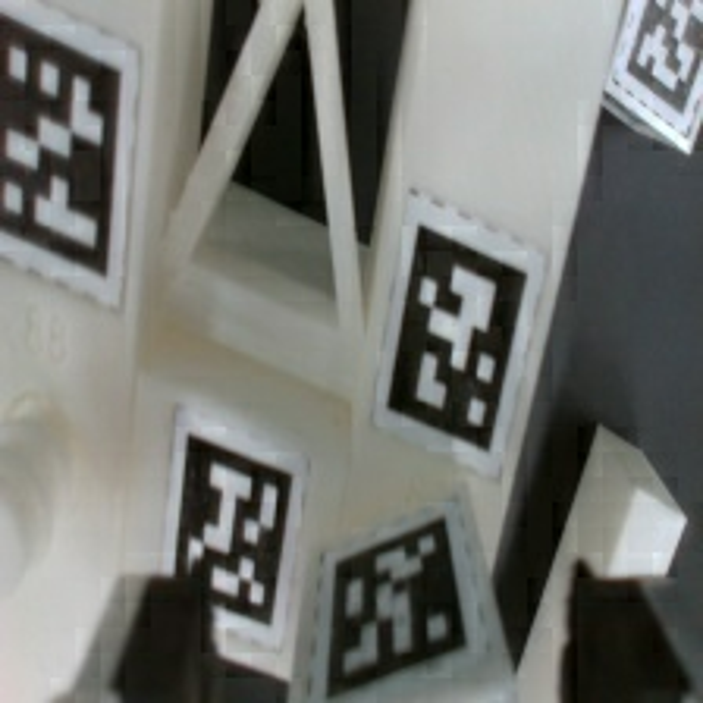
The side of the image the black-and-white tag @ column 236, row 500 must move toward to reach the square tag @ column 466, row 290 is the right.
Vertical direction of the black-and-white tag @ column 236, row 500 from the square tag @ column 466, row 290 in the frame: down
